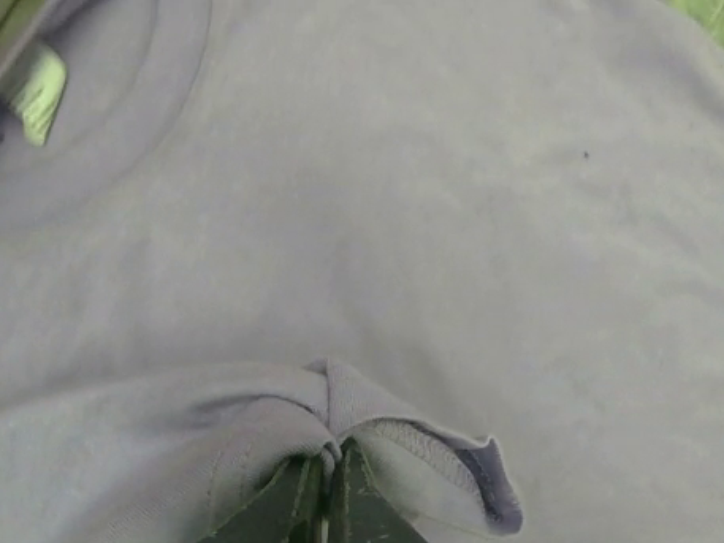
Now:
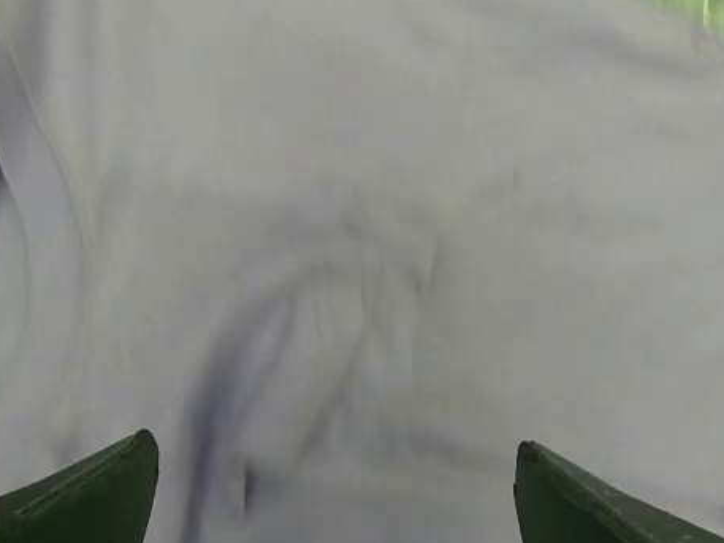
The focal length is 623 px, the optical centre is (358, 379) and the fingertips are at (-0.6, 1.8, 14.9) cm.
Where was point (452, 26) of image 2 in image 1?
[571, 6]
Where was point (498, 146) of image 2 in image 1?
[579, 121]
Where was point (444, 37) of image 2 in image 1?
[563, 12]
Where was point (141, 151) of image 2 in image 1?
out of view
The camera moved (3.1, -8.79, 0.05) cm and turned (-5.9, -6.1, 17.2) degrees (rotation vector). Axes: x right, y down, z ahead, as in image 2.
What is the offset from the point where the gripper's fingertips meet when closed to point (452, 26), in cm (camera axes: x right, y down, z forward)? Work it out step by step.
Match in image 1: (571, 6)
Lens distortion: small
Without the rotation = (571, 6) rotated by (5.9, 6.1, -17.2) degrees = (521, -166)
Parallax in y = -166 - 26 = -192 px
Pixels from centre = -166 - 379 = -545 px
Depth = (focal length · move down - pixels from centre · move ahead) / parallax = (623 · (-8.79) - (-545) · 0.05) / (-192) = (-5476.17 - (-27.25)) / (-192) = -5448.92 / (-192) = 28.4 cm
Right of the camera ≈ 4.3 cm
Down from the camera ≈ -16.3 cm
From the fingertips = (right, down, depth) - fingertips = (4.3, -16.3, 28.4) - (-0.6, 1.8, 14.9) = (4.9, -18.1, 13.5) cm
If I closed now, would that point be between the fingertips? no
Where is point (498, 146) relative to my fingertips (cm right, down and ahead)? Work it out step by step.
Match in image 1: (579, 121)
Lens distortion: small
Without the rotation = (579, 121) rotated by (5.9, 6.1, -17.2) degrees = (564, -40)
Parallax in y = -40 - 146 = -186 px
Pixels from centre = -40 - 379 = -419 px
Depth = (focal length · move down - pixels from centre · move ahead) / parallax = (623 · (-8.79) - (-419) · 0.05) / (-186) = (-5476.17 - (-20.95)) / (-186) = -5455.22 / (-186) = 29.3 cm
Right of the camera = (x - centre x) · depth / focal length = (498 - 358) · 29.3 / 623 = 6.6 cm
Down from the camera = (y - centre y) · depth / focal length = (146 - 379) · 29.3 / 623 = -11.0 cm
From the fingertips = (right, down, depth) - fingertips = (6.6, -11.0, 29.3) - (-0.6, 1.8, 14.9) = (7.2, -12.8, 14.4) cm
If I closed now, would that point be between the fingertips? no
